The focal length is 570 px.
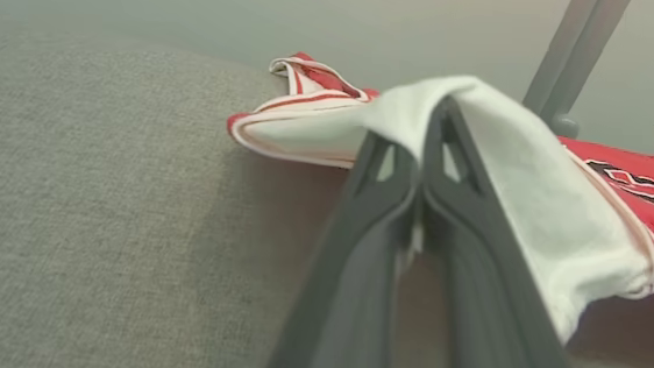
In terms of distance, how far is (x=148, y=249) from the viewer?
220 millimetres

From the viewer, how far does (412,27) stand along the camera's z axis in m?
0.57

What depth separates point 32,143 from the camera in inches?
9.74

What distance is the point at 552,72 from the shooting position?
58.7 cm

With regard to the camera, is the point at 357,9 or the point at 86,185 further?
the point at 357,9

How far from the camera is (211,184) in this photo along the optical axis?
254 millimetres

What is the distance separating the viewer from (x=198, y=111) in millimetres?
293

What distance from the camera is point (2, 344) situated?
18.4 cm

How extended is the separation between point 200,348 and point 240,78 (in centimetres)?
17.4

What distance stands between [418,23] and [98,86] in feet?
1.19

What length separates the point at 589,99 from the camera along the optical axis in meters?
0.61

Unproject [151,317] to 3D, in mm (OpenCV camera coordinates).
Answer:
(-55, 42, 201)

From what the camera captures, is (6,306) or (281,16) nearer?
(6,306)

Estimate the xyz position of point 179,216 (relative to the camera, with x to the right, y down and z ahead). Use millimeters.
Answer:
(-56, 11, 235)

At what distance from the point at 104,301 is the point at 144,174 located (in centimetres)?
6.3

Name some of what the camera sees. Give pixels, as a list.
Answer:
- white sleeve (517, 167)

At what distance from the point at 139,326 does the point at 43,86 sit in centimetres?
14.2
